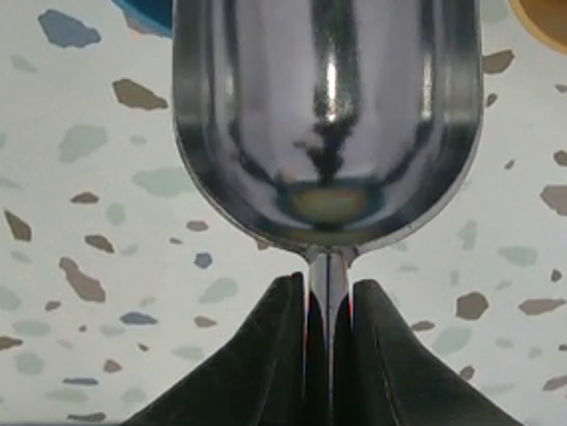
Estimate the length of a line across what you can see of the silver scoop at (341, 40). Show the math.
Real size: about 4.7 cm
Edges: (173, 50), (475, 33)
Size in pixels = sqrt((475 - 173)^2 + (50 - 33)^2) = 302 px
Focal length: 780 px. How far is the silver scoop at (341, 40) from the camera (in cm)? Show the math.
Distance = focal length * real size / size in pixels = 780 * 4.7 / 302 = 12.1 cm
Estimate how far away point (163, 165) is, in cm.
28.7
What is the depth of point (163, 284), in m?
0.334
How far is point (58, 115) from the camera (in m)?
0.267
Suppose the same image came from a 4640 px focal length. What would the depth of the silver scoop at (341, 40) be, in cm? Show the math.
Distance = focal length * real size / size in pixels = 4640 * 4.7 / 302 = 72.2 cm
